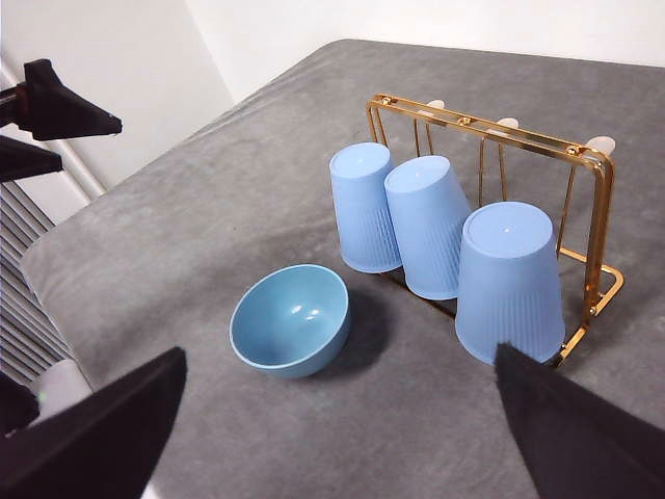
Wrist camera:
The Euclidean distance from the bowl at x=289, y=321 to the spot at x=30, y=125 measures 28.7 centimeters.
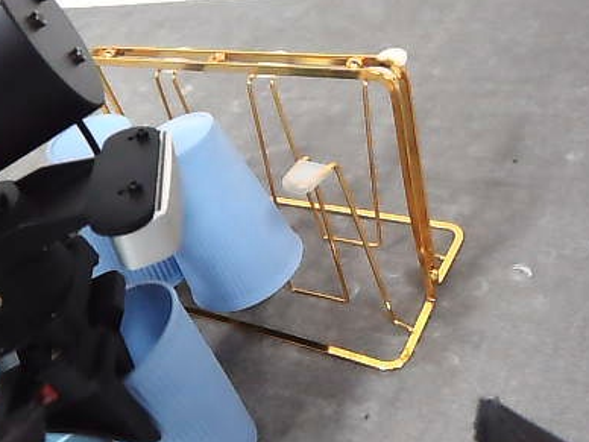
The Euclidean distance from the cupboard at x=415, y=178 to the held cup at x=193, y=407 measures 17.3 centimeters.
